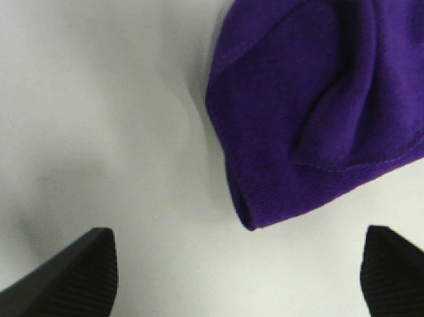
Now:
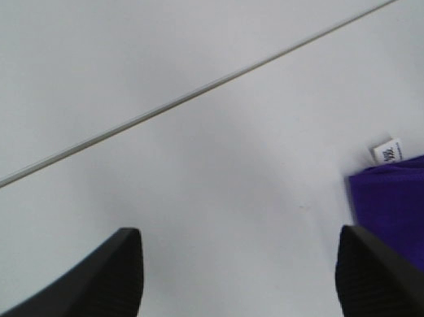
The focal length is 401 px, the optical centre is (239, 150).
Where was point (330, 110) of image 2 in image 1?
out of view
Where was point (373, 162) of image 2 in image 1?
out of view
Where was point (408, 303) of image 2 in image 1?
on the gripper
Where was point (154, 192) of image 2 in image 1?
out of view
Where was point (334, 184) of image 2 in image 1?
out of view
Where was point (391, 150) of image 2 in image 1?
out of view
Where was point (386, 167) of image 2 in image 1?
out of view
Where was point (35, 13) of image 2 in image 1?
out of view
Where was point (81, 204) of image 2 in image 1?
out of view
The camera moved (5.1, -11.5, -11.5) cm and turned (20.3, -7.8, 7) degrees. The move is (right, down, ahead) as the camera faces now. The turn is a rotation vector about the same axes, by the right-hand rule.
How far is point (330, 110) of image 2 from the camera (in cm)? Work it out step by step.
Same point in image 1: out of view, so can't triangulate
Depth by eye ≈ 36.4 cm
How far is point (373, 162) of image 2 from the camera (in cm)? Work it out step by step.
Same point in image 1: out of view, so can't triangulate
Depth by eye ≈ 35.4 cm
